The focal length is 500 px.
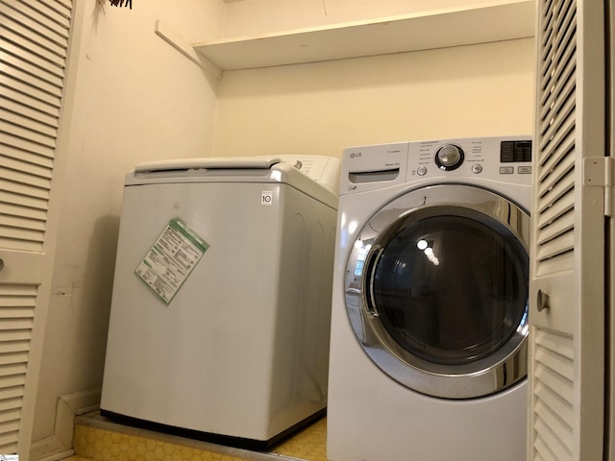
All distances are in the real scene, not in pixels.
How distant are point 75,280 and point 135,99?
69 cm

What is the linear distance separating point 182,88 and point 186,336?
1.15 metres

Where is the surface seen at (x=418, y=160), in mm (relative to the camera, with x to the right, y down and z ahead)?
(282, -177, 1268)

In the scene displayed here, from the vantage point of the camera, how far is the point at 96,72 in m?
1.63

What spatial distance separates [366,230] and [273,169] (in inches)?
11.9

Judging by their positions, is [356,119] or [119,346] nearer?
[119,346]

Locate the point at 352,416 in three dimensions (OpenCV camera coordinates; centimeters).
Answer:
(11, 45, 121)

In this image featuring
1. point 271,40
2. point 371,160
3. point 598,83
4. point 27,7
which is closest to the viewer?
point 598,83

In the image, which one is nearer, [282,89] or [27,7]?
[27,7]

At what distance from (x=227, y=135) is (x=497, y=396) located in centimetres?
165

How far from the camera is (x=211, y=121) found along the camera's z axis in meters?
2.31

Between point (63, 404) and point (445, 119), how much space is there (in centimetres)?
165

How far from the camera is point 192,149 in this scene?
2.16m

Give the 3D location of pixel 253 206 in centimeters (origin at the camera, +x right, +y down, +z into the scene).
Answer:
(-15, -6, 134)

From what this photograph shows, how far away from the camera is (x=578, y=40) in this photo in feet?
2.19

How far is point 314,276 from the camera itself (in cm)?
153

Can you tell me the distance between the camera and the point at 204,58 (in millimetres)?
2207

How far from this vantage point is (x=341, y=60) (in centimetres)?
215

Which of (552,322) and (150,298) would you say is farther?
(150,298)

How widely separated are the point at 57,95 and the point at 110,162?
1.83ft

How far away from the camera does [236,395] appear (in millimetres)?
1278

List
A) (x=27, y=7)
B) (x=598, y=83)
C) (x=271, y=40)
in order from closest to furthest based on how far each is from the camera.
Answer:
(x=598, y=83) < (x=27, y=7) < (x=271, y=40)

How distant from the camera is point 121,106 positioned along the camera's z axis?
174 cm
